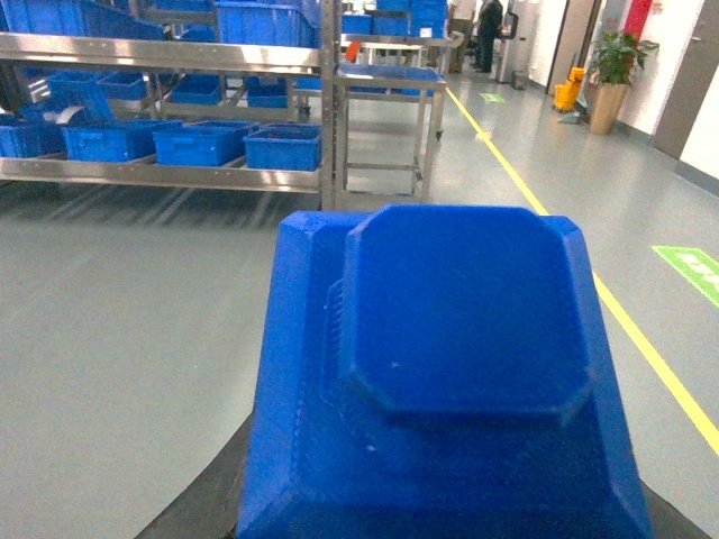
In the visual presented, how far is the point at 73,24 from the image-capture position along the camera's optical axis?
1.873 meters

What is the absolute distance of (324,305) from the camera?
0.217 ft

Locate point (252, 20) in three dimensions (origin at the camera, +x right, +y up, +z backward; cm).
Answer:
(-48.3, 106.9, -185.7)

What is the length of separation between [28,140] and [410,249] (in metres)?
2.743

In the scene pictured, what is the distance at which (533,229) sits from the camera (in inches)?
2.59

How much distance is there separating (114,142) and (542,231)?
255.7 cm

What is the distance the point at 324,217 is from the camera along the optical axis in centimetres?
7.7

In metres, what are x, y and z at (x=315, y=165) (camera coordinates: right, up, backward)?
(-0.268, 0.563, -2.224)

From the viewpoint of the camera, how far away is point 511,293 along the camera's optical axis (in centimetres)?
6.4

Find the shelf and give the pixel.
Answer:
(169,175)

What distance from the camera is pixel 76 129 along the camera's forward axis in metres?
2.167

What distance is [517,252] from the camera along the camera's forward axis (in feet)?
0.213

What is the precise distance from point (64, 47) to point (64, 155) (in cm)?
58.5

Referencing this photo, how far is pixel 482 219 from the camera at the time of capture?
65 mm

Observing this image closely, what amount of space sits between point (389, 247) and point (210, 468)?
0.147 feet
